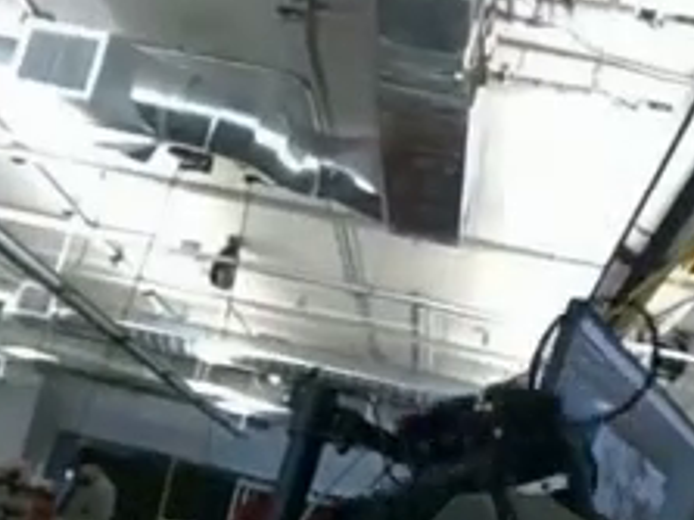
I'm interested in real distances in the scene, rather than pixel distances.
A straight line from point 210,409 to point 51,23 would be 2.38 metres long.
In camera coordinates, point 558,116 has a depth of 3.52 metres.
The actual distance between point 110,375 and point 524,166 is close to 2.75 metres.
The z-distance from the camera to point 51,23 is 3.80 metres.
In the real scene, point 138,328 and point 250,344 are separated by 0.61 metres, point to point.
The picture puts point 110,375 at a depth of 5.53 metres.
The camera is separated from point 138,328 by 5.56 metres.
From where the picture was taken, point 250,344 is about 5.57 metres away.
